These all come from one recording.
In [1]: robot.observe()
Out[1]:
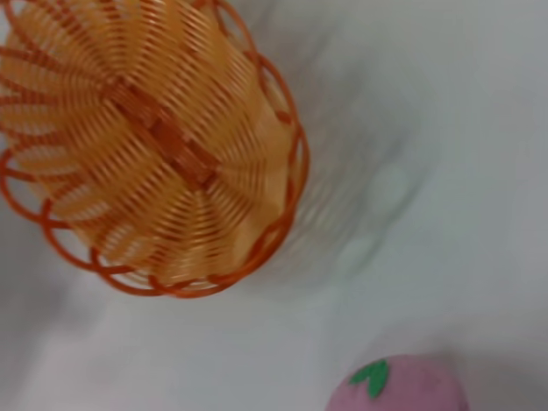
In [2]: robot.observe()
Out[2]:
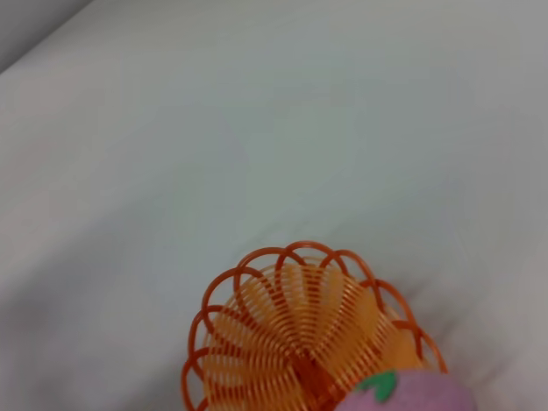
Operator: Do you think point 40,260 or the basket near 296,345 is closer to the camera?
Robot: the basket near 296,345
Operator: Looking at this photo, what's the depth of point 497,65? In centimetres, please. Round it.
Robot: 37 centimeters
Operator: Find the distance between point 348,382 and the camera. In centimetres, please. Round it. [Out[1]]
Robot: 19 centimeters
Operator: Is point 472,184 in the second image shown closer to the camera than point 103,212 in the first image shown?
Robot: no
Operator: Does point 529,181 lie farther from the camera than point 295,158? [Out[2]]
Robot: no
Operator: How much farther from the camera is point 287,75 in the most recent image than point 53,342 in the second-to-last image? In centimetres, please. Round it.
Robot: 18 centimeters
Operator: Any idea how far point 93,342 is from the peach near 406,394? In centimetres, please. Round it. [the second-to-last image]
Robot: 16 centimeters
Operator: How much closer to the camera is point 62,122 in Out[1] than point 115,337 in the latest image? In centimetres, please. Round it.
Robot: 10 centimeters
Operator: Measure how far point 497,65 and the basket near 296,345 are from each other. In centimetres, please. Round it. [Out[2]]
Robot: 24 centimeters
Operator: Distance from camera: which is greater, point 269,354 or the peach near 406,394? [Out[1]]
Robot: point 269,354
